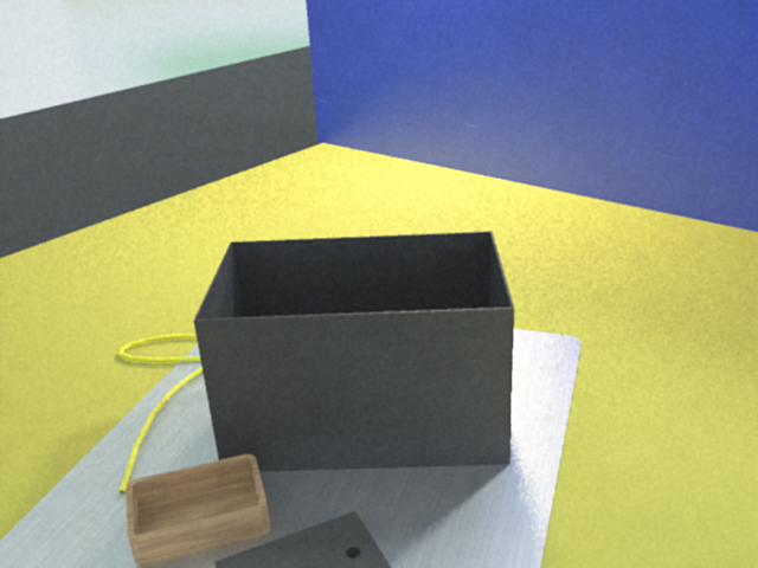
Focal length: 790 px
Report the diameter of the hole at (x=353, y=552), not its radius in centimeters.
1.0 cm
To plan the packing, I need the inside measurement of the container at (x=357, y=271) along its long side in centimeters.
21.1 cm
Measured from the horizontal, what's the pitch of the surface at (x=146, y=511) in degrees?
0°
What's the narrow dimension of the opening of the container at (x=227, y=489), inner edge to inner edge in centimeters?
5.3 cm
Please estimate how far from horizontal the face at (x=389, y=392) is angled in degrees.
90°
